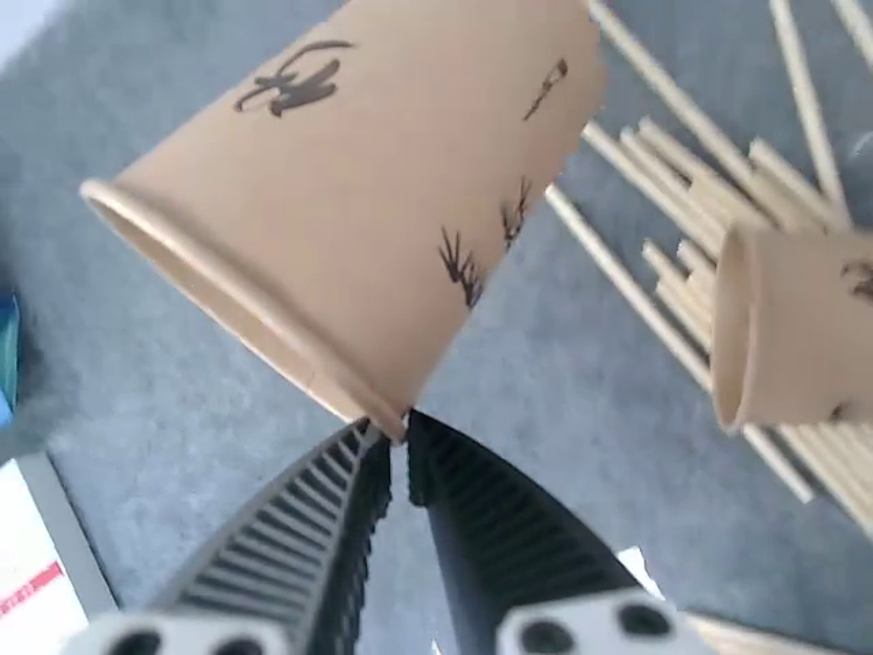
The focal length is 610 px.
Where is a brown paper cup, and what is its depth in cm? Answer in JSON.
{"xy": [793, 347], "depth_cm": 19.7}
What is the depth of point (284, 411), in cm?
34.0
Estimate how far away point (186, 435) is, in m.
0.362
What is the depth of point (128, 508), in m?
0.376
